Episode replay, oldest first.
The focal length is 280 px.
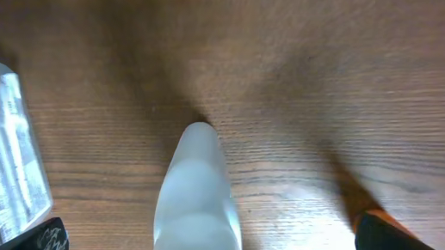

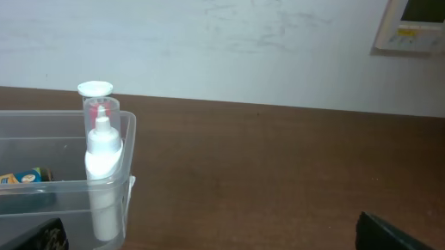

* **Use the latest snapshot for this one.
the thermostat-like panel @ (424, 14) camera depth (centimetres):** 53.3
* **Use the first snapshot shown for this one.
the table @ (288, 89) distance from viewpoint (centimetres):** 18.7
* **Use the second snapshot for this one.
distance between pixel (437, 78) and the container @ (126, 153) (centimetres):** 64.8
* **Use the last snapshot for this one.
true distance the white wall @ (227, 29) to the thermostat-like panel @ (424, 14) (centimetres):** 35.3
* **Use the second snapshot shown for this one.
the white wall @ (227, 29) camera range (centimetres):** 55.7
